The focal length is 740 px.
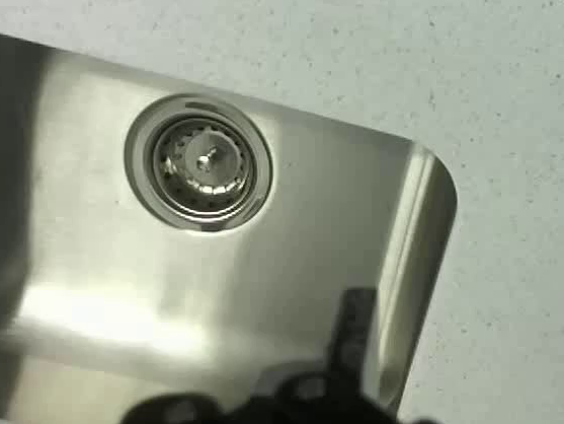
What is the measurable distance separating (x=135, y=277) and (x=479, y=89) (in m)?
0.367

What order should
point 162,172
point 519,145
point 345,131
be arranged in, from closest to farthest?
point 519,145 → point 345,131 → point 162,172

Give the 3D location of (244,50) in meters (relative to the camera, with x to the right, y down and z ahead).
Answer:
(-0.019, -0.090, 0.428)

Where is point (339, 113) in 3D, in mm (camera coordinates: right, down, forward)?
(33, -57, 429)

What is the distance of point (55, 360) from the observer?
2.188ft

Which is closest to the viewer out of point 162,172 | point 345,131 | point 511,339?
point 511,339

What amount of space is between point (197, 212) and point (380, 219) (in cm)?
15.2

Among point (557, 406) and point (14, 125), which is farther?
point (14, 125)

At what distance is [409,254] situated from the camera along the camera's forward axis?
1.914ft

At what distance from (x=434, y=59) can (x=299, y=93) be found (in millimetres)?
80

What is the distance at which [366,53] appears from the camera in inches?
16.31

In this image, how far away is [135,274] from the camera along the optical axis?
2.178 ft

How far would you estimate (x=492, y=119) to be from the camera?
1.352ft

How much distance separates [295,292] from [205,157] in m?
0.135

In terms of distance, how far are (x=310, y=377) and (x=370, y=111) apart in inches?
12.64

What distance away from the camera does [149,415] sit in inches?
4.43

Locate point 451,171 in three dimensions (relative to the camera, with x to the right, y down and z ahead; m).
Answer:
(0.099, -0.024, 0.427)

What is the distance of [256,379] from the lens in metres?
0.667

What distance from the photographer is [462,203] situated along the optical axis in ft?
1.418

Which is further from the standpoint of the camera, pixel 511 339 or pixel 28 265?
pixel 28 265

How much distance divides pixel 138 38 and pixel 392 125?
0.486 feet

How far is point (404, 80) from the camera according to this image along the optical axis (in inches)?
16.33

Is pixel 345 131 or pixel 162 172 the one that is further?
pixel 162 172
